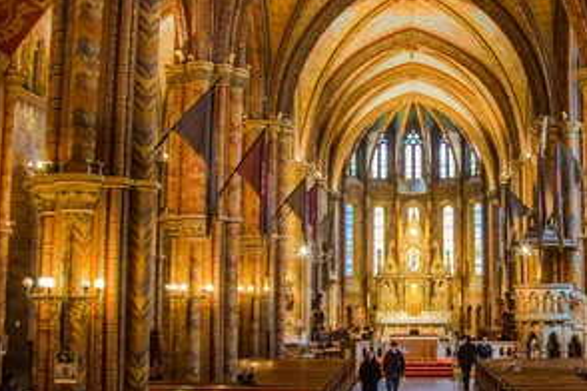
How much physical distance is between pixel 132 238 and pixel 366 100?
3210 cm

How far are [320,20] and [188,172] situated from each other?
10.4 meters

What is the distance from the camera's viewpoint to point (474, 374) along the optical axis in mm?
28262

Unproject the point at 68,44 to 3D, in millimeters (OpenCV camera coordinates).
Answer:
(-3170, -2151, 13381)

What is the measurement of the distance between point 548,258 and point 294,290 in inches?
510

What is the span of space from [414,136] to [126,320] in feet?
143

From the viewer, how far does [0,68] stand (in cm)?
742

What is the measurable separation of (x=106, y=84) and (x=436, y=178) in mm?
42490

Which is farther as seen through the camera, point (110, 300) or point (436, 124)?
point (436, 124)

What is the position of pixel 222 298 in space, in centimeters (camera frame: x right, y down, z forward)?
(-158, 233, 2104)

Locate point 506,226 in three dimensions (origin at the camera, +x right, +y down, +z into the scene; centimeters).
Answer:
(1002, 147, 4227)

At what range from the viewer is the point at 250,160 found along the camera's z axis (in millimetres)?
18518

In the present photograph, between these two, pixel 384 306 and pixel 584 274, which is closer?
pixel 584 274

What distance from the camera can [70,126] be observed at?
41.9 ft

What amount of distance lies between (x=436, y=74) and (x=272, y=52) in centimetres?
1596

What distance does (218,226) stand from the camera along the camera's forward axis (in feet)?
69.0

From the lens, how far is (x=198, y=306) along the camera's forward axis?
1926 centimetres

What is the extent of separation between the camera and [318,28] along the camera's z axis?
28.0 metres

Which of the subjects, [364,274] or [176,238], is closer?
[176,238]

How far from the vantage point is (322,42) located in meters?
33.9

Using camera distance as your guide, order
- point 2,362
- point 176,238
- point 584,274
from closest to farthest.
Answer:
1. point 176,238
2. point 2,362
3. point 584,274

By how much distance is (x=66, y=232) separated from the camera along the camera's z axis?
12.5 meters

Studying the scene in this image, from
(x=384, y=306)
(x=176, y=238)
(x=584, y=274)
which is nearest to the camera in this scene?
(x=176, y=238)
